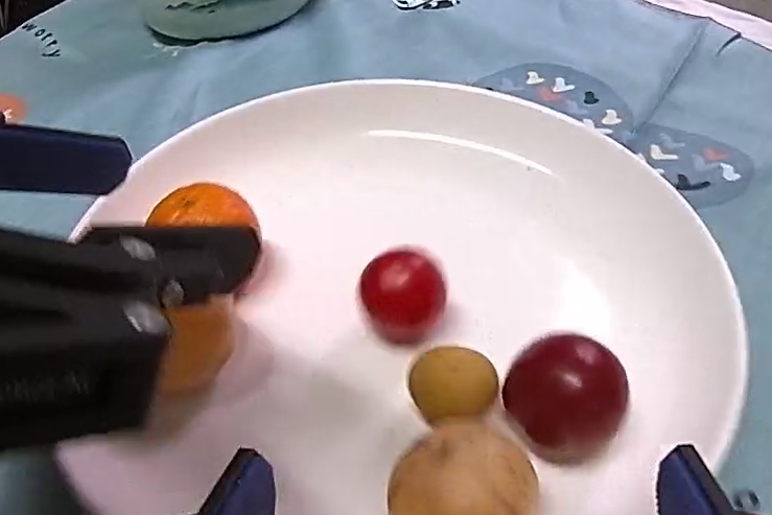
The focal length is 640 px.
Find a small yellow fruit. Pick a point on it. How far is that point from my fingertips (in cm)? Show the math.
Where the fingertips would meet: pixel (472, 467), depth ≈ 12.9 cm
Small yellow fruit: pixel (452, 381), depth ≈ 19.5 cm
Ahead = object depth − fingertip depth = 19.5 − 12.9 = 6.6 cm
Right of the fingertips ≈ -0.6 cm
Down from the fingertips ≈ -0.9 cm
Straight-line distance = √(ahead² + right² + down²) = √(6.6² + (-0.6)² + (-0.9)²) = 6.7 cm
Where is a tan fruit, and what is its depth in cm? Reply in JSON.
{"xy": [464, 497], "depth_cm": 16.0}
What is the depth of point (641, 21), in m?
0.45
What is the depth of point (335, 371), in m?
0.22
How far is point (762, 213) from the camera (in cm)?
30.8
